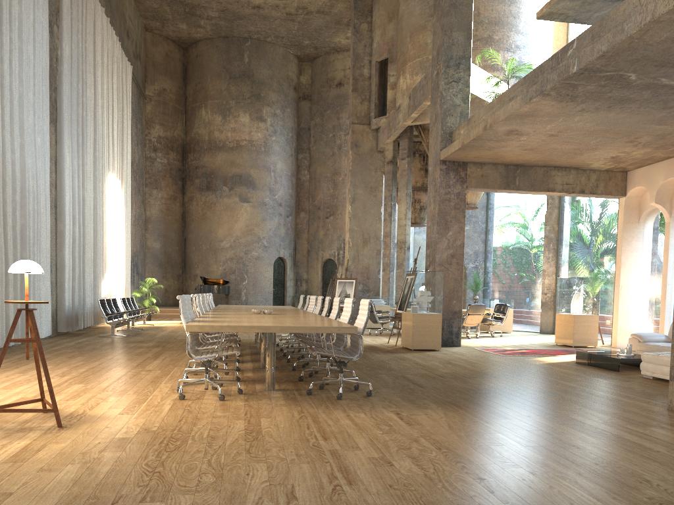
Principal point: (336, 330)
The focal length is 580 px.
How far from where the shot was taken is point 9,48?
31.6 ft

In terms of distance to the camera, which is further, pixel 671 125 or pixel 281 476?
pixel 671 125

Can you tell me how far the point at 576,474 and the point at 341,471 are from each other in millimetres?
1440

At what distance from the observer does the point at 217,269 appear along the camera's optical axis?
80.7 feet

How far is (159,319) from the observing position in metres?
20.8

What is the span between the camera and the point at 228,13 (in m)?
21.9

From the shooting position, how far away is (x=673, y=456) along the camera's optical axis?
4020 mm

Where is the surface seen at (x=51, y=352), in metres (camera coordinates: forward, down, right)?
(9.55, 0.36, -4.72)

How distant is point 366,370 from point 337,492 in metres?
5.04

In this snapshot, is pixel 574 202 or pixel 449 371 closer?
pixel 449 371

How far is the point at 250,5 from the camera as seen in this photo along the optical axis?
69.7 feet

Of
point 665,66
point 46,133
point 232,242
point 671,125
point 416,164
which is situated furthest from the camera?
point 232,242

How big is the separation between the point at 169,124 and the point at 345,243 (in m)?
10.9

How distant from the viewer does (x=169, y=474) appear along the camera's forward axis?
133 inches

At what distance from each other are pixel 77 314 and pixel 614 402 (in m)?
11.8

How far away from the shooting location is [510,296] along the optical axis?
34965mm

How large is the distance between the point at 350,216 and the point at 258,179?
7.48 meters

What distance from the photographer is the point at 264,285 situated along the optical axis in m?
25.0

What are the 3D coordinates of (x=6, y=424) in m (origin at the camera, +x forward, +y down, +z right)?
(4.51, 0.73, -2.58)

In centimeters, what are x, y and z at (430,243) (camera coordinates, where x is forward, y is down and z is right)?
(1237, -186, 201)

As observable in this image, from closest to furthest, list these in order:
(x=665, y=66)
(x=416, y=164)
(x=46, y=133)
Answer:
1. (x=665, y=66)
2. (x=46, y=133)
3. (x=416, y=164)

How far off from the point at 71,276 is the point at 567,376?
10620 millimetres

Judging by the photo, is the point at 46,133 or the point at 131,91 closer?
the point at 46,133
